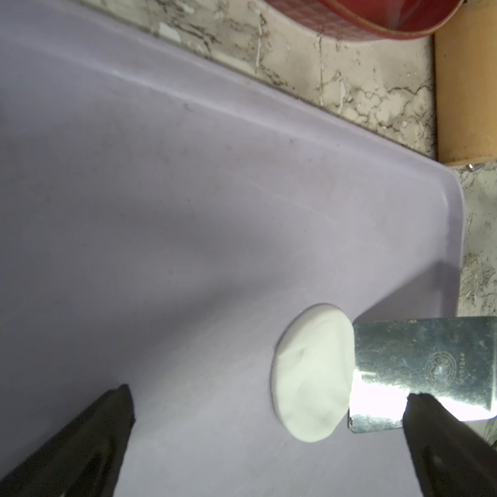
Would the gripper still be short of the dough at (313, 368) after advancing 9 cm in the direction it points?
No.
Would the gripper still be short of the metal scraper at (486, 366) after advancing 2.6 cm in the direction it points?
Yes.
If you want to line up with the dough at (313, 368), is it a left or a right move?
Right.
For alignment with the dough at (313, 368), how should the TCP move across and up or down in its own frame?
Right 2.4 cm / down 3.7 cm.
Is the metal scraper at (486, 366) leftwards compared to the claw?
No.
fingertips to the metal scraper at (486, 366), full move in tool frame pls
Right 11.8 cm / down 4.0 cm / forward 5.0 cm.
